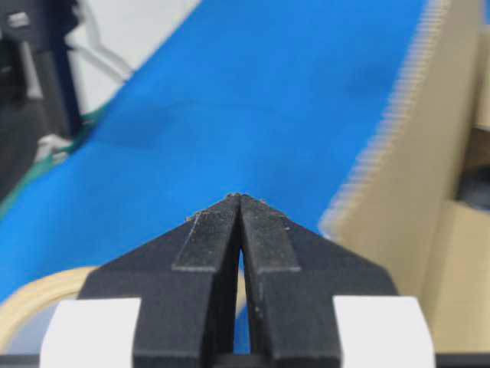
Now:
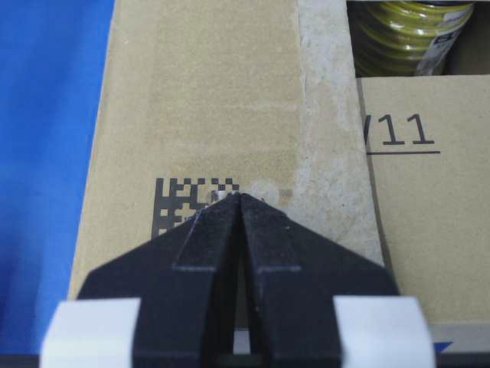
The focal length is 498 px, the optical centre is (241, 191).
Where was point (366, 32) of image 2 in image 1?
out of view
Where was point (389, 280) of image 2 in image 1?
on the gripper
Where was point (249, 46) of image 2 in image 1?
out of view
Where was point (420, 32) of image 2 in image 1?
out of view
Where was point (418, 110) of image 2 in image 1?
out of view
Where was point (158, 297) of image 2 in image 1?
on the gripper
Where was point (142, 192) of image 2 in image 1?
out of view
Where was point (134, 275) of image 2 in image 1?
on the gripper
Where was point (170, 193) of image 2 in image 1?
out of view
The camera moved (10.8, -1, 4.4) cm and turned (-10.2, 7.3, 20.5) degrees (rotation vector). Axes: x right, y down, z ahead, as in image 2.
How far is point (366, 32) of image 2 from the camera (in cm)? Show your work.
In image 1: out of view, so can't triangulate
Depth ≈ 30.0 cm
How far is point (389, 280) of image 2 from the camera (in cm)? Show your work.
In image 1: it moves with the camera, so can't triangulate
Depth ≈ 9.2 cm
